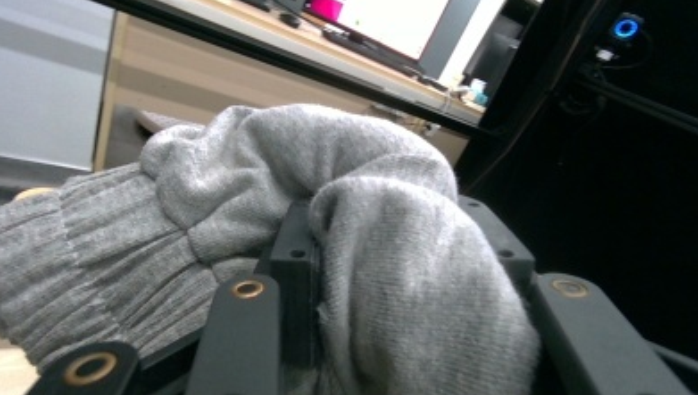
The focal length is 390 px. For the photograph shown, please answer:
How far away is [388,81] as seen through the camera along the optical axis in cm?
159.2

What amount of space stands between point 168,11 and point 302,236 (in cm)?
99.3

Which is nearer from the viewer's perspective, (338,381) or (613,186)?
(338,381)

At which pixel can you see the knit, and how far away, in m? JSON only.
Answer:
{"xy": [324, 168], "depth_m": 0.106}

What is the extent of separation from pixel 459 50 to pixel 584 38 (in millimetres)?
896

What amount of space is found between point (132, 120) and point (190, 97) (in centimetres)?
68.5

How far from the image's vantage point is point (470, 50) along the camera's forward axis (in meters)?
2.27

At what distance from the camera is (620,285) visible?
4.116 ft

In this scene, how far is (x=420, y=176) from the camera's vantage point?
9.0cm

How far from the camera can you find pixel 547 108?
4.887ft

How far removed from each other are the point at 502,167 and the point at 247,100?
102.6cm

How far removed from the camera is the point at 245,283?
75 millimetres

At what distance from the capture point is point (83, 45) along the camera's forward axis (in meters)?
1.12

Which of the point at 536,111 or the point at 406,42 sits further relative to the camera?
the point at 406,42

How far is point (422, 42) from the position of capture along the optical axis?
192.5 cm

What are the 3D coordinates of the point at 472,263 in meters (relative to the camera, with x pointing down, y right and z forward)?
(0.013, 0.023, 0.074)

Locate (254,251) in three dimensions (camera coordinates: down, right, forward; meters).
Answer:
(0.015, -0.026, 0.106)

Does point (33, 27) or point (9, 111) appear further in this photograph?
point (9, 111)
